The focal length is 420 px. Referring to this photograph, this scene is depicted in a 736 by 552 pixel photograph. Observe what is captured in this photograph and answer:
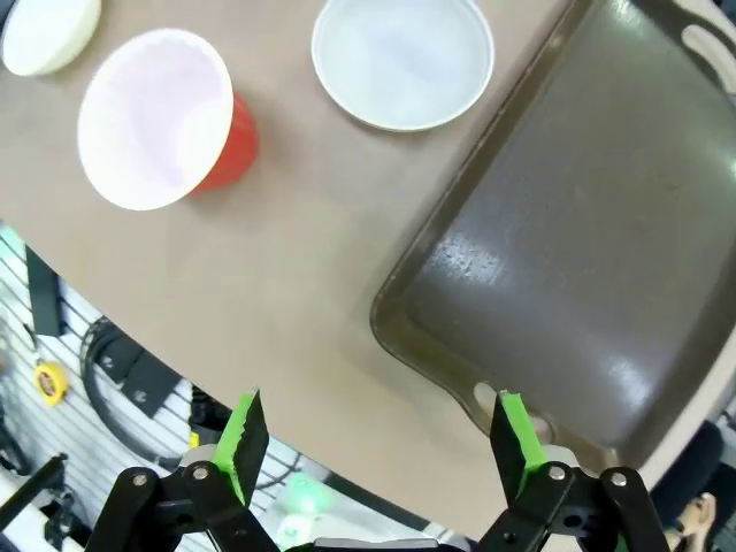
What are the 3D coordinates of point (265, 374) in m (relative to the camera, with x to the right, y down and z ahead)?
(-0.082, 0.070, 0.317)

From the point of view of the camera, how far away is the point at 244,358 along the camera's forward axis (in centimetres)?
31.6

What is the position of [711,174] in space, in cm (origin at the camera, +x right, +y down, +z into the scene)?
(30.0, -9.7, 26.7)

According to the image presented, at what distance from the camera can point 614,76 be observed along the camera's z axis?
26.1 centimetres

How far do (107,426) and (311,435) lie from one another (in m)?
0.371

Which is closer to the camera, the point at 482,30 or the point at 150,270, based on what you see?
the point at 482,30

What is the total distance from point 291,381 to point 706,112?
0.431 meters

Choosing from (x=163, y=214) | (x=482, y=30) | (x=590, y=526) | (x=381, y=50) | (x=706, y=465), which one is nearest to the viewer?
(x=590, y=526)

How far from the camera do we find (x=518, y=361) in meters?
0.304

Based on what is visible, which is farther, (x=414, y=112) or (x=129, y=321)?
(x=129, y=321)

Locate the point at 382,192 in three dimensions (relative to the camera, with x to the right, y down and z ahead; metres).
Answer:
(0.010, -0.065, 0.289)

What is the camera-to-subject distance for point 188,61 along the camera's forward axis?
18.0cm

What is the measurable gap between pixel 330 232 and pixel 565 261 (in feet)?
0.575

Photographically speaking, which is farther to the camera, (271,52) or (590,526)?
(271,52)

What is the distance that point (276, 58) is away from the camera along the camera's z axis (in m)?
0.274

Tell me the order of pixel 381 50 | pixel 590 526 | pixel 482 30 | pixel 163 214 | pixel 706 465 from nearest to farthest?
pixel 590 526, pixel 482 30, pixel 381 50, pixel 163 214, pixel 706 465

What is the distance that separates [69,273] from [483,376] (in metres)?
0.370

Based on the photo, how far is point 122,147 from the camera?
7.49 inches

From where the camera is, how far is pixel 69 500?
47.7cm

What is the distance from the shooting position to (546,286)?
11.51 inches

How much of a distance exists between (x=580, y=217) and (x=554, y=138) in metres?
0.062

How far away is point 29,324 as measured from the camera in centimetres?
47.6

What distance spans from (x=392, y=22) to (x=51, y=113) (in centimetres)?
31.9
